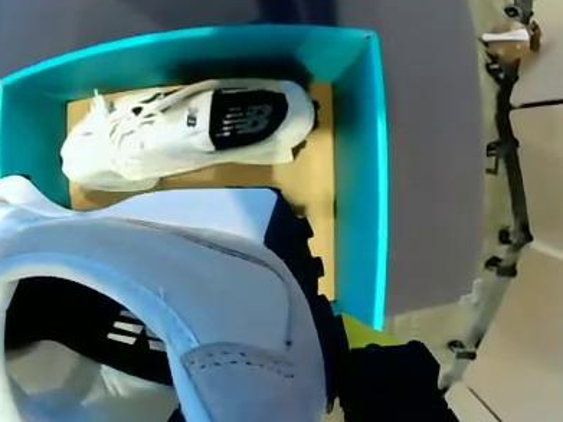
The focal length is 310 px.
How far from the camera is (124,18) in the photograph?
1.022ft

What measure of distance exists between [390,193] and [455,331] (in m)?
1.363

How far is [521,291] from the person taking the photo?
42.79 inches

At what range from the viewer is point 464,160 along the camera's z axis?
0.376 meters

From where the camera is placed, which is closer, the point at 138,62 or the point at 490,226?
the point at 138,62

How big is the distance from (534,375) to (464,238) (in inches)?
43.74

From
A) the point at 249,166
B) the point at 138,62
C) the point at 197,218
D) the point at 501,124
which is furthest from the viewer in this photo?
the point at 501,124

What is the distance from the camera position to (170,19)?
318 mm

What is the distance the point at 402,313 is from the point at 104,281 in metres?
0.427

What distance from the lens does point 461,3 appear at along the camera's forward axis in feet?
1.091

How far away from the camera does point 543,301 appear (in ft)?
3.049

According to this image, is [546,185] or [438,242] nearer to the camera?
[438,242]

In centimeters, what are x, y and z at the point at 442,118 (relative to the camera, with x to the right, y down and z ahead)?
(22.0, -12.7, 36.3)

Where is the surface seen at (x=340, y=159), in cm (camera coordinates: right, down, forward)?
(6.6, -5.8, 33.4)

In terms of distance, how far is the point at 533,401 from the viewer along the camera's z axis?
0.748 metres

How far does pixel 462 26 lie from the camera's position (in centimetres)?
34.0

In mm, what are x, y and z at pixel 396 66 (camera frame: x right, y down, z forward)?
(148, -190, 347)

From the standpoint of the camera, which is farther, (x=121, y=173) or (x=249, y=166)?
(x=249, y=166)

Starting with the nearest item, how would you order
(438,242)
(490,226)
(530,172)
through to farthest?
(438,242) → (530,172) → (490,226)

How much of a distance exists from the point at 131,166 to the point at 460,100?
1.389 feet

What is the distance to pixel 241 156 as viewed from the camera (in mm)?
261

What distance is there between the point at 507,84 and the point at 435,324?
123.6cm

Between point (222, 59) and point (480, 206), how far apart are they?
40.5 cm
